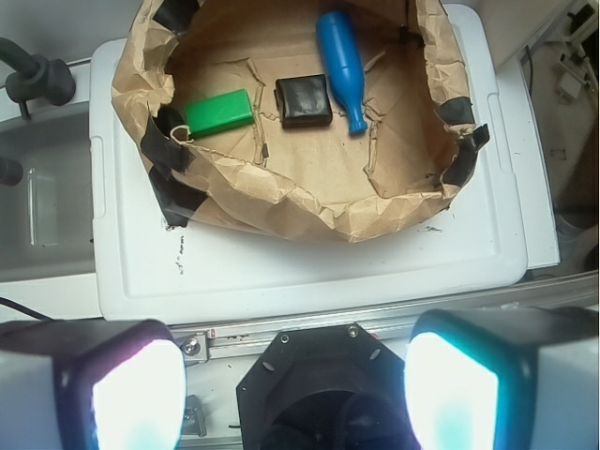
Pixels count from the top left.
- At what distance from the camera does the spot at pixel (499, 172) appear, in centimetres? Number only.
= 29.9
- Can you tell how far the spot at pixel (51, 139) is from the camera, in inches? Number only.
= 13.0
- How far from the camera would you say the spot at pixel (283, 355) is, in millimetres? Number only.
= 272
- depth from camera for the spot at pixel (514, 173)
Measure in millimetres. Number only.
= 299
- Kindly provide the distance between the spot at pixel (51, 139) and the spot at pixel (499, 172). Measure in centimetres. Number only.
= 48.2
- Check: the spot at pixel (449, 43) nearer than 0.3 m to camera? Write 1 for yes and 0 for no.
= 1
